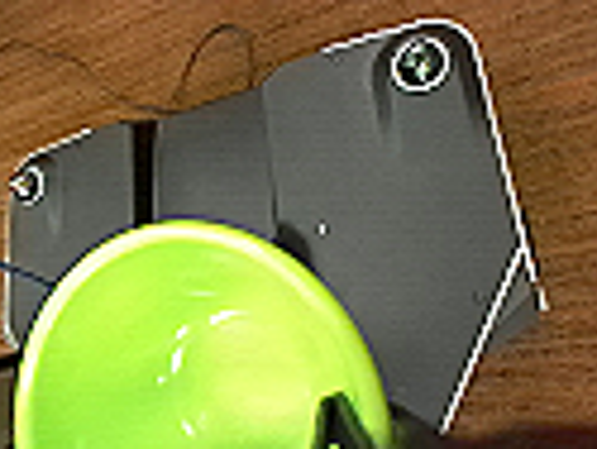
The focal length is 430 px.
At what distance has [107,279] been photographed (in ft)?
0.465

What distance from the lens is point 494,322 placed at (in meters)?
0.370

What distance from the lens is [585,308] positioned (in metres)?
0.503

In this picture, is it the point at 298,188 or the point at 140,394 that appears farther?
the point at 298,188

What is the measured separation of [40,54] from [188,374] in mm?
950

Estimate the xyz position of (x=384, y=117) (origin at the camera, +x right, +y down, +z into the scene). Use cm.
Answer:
(8.7, -10.9, 43.7)

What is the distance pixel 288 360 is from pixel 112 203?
48.2cm

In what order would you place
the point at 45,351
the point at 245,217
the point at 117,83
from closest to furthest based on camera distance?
the point at 45,351 < the point at 245,217 < the point at 117,83

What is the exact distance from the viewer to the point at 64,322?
0.141 metres

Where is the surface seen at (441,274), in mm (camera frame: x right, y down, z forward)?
(130, 46, 393)

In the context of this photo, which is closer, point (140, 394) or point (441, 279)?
point (140, 394)

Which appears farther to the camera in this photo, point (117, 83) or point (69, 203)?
point (117, 83)

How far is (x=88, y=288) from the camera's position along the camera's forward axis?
0.142m

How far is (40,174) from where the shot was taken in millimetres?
600

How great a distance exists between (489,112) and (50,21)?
35.48 inches

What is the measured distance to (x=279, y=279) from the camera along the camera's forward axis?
13.4 centimetres

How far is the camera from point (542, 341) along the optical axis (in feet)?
1.562

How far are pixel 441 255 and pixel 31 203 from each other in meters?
0.554

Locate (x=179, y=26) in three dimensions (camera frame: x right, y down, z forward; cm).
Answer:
(-22.8, -37.9, 82.1)

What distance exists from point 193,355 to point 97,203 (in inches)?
18.64

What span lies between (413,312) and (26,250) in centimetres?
53.2

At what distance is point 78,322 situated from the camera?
0.143 metres

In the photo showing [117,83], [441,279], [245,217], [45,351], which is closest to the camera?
[45,351]
